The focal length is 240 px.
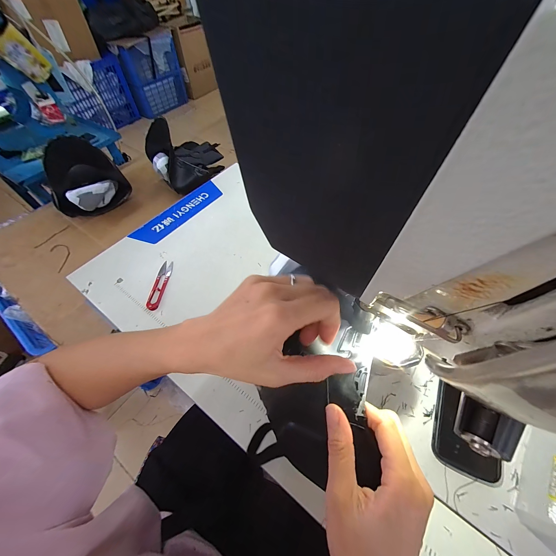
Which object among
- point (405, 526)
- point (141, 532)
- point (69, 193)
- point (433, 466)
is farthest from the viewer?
point (69, 193)

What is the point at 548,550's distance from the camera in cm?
28.2

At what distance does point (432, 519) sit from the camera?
304 millimetres

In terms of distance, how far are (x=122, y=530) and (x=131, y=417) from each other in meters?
0.978

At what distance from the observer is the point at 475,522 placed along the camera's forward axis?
299 millimetres

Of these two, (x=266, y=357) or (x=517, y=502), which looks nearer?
(x=266, y=357)

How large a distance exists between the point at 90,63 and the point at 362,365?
278.7cm

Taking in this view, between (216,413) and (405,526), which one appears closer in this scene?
(405,526)

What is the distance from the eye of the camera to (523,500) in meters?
0.304

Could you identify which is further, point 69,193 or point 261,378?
point 69,193

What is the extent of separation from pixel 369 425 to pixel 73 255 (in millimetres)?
899

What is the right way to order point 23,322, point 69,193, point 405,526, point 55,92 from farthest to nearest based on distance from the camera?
1. point 55,92
2. point 69,193
3. point 23,322
4. point 405,526

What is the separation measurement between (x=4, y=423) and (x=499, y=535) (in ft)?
1.762

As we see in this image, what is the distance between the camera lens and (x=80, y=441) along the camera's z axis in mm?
218

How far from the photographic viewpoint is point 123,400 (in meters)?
1.027

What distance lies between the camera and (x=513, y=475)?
0.317 metres

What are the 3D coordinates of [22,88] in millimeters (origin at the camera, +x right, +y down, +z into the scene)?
(-858, -636, 792)

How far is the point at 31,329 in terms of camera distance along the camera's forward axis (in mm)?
646

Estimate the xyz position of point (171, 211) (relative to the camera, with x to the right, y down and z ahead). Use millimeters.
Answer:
(-277, -173, 616)

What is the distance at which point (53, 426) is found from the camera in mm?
203

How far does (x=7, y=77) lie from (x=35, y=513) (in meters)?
1.261

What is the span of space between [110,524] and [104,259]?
0.472 meters

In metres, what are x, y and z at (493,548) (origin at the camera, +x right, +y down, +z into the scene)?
(0.263, 0.330, 0.288)
